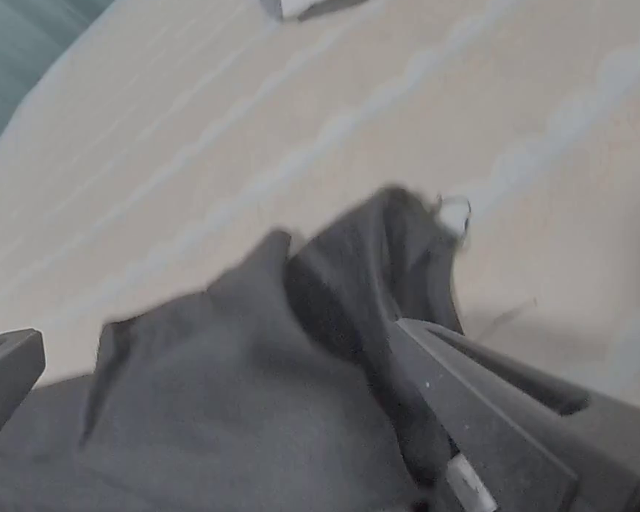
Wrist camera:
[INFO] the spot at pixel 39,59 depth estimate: 1.216 m
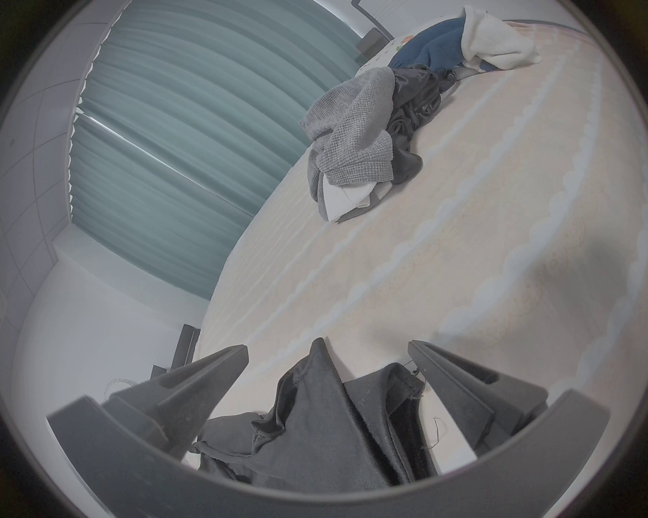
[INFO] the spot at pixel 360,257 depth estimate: 0.192 m
